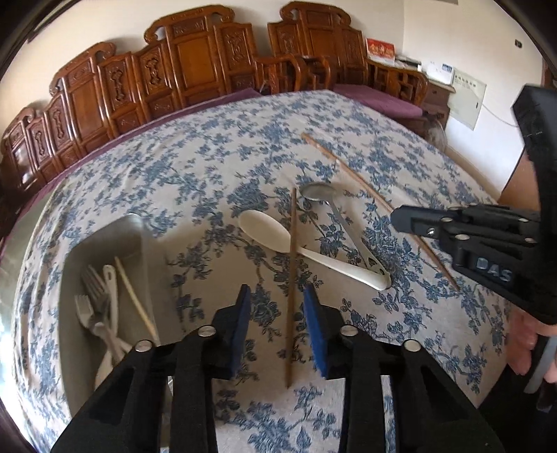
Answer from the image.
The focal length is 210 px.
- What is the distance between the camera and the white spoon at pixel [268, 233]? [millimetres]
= 219
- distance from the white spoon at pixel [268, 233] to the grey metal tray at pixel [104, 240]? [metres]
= 0.187
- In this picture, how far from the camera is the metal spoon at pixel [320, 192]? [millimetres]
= 257
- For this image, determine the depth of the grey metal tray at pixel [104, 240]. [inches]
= 7.1
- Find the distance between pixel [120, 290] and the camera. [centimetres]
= 18.3
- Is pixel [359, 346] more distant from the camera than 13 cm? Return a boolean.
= False
